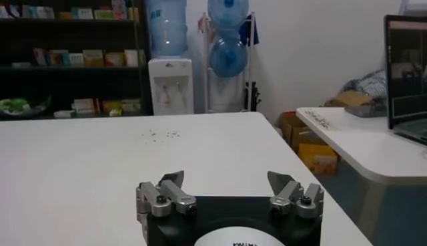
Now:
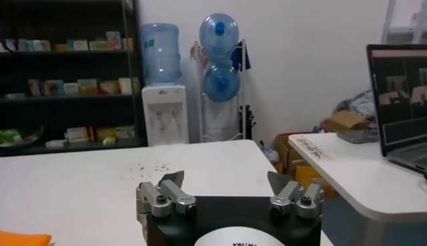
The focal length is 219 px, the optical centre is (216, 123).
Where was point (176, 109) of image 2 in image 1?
[182, 83]
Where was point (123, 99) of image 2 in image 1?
[129, 71]
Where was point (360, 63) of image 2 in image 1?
[372, 42]
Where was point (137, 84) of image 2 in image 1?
[143, 57]
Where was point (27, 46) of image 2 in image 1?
[30, 13]
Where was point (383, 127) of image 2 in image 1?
[393, 101]
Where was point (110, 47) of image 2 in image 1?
[115, 16]
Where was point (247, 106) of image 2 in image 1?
[253, 83]
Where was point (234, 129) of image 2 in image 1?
[239, 105]
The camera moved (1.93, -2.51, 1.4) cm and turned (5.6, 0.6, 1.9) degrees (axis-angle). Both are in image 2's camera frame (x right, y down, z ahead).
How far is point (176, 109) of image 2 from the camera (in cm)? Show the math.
Match in image 1: (182, 83)
Lens distortion: small
With the camera's turn undone = (182, 83) rotated by (-5.6, -0.6, -1.9) degrees = (179, 106)
Parallax in x = 179 - 176 = 3 px, too small to triangulate
Depth by eye ≈ 158.0 cm
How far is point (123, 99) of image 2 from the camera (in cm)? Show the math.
Match in image 1: (129, 71)
Lens distortion: small
With the camera's turn undone = (129, 71) rotated by (-5.6, -0.6, -1.9) degrees = (127, 96)
Parallax in x = 127 - 123 = 4 px, too small to triangulate
Depth by eye ≈ 182.9 cm
